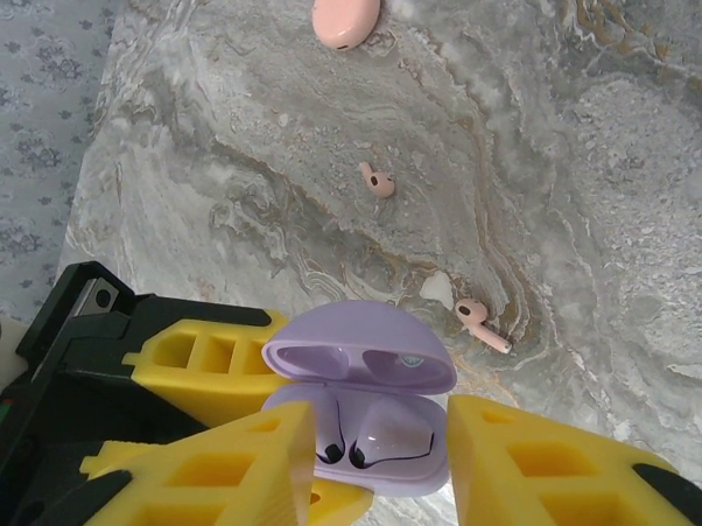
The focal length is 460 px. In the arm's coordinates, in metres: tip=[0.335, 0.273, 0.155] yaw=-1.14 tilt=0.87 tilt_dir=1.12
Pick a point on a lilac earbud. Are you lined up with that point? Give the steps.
Lilac earbud: pixel (394, 433)
Going straight down, the gripper lands at: (418, 409)
Error right in the picture ≈ -0.003 m
Error up in the picture ≈ -0.005 m
Picture right, in the arm's axes = (cos(yaw), sin(yaw)) = (cos(-1.14), sin(-1.14)) = (0.418, -0.909)
Picture up, in the arm's axes = (-sin(yaw), cos(yaw)) = (0.909, 0.418)
Move = error right * picture right + error up * picture up = -0.003 * (0.418, -0.909) + (-0.005) * (0.909, 0.418) = (-0.006, 0.001) m
New position = tip + move = (0.335, 0.273) + (-0.006, 0.001) = (0.329, 0.274) m
Distance to move = sqrt((-0.006)^2 + 0.001^2) = 0.006 m
Lined up (within 0.02 m)? 0.006 < 0.02, so yes
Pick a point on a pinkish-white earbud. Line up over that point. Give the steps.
Pinkish-white earbud: pixel (470, 310)
Going straight down, the gripper lands at: (418, 409)
Error right in the picture ≈ -0.039 m (measured parallel to the ground, though from here the point appears right of the landing spot)
Error up in the picture ≈ 0.027 m
Picture right, in the arm's axes = (cos(yaw), sin(yaw)) = (cos(-1.14), sin(-1.14)) = (0.418, -0.909)
Picture up, in the arm's axes = (-sin(yaw), cos(yaw)) = (0.909, 0.418)
Move = error right * picture right + error up * picture up = -0.039 * (0.418, -0.909) + 0.027 * (0.909, 0.418) = (0.008, 0.047) m
New position = tip + move = (0.335, 0.273) + (0.008, 0.047) = (0.343, 0.320) m
Distance to move = sqrt(0.008^2 + 0.047^2) = 0.048 m
Already lined up (within 0.02 m)? 0.048 >= 0.02, so no
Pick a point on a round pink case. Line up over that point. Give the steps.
Round pink case: pixel (348, 0)
Going straight down, the gripper lands at: (418, 409)
Error right in the picture ≈ -0.101 m
Error up in the picture ≈ 0.220 m
Picture right, in the arm's axes = (cos(yaw), sin(yaw)) = (cos(-1.14), sin(-1.14)) = (0.418, -0.909)
Picture up, in the arm's axes = (-sin(yaw), cos(yaw)) = (0.909, 0.418)
Move = error right * picture right + error up * picture up = -0.101 * (0.418, -0.909) + 0.220 * (0.909, 0.418) = (0.158, 0.184) m
New position = tip + move = (0.335, 0.273) + (0.158, 0.184) = (0.493, 0.457) m
Distance to move = sqrt(0.158^2 + 0.184^2) = 0.243 m
Already lined up (within 0.02 m)? 0.243 >= 0.02, so no
